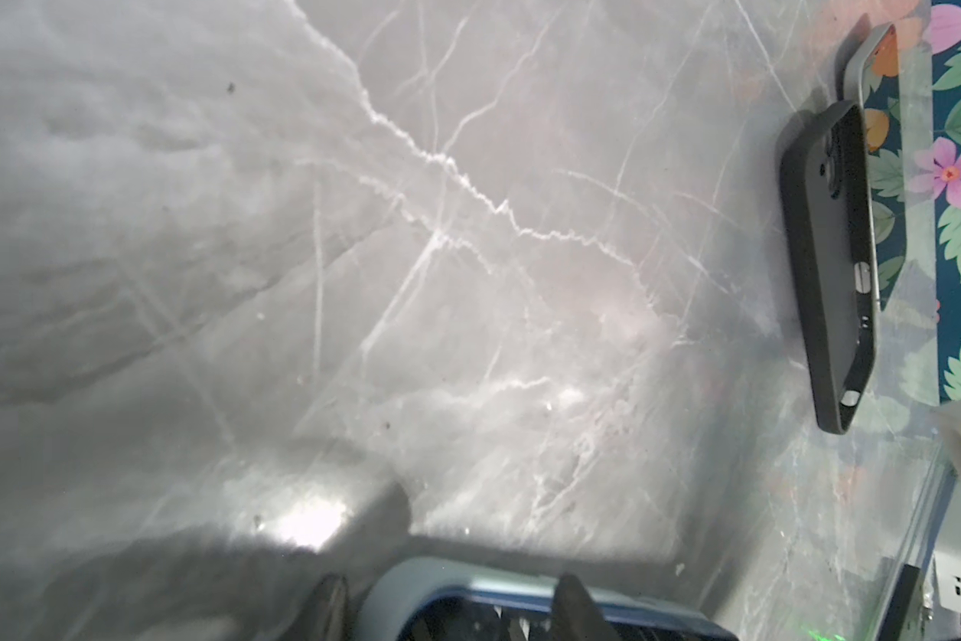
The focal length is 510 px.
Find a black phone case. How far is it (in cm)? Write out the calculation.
Location: (823, 165)
Opposite edges: (818, 115), (846, 430)
Apparent span = sqrt((846 - 818)^2 + (430 - 115)^2) = 316 px
Physical span: about 15.8 cm
Depth = focal length * physical span / apparent span = 510 * 15.8 / 316 = 25.5 cm
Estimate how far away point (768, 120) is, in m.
0.215
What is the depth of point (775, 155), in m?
0.221
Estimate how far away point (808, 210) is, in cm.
22.5
